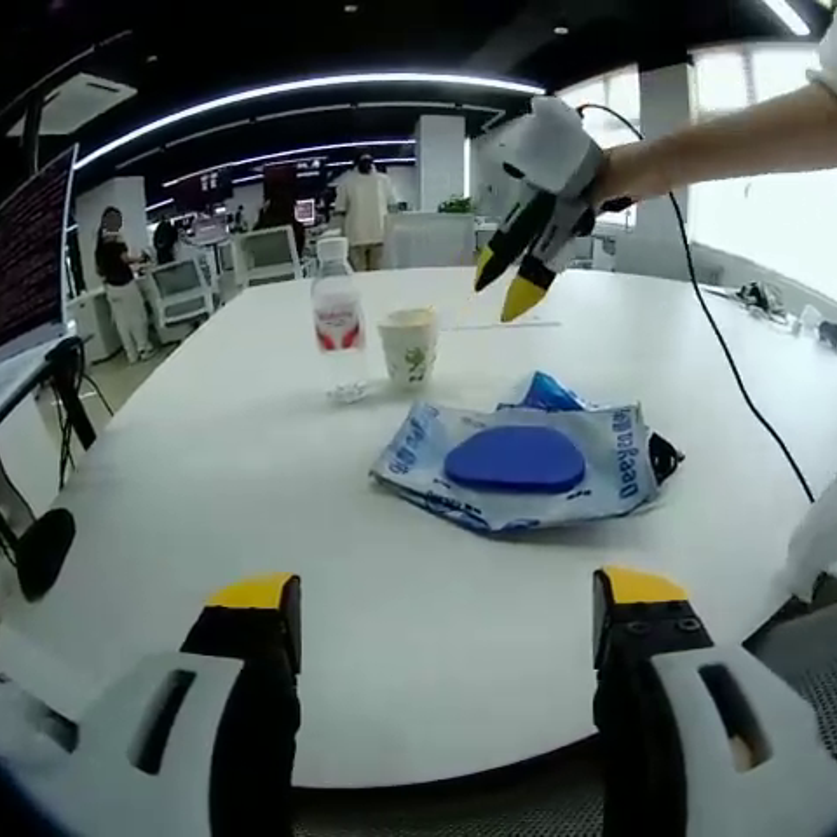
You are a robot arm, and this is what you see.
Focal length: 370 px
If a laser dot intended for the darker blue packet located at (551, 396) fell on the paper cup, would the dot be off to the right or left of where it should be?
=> left
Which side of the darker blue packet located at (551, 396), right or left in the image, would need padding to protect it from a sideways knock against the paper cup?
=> left
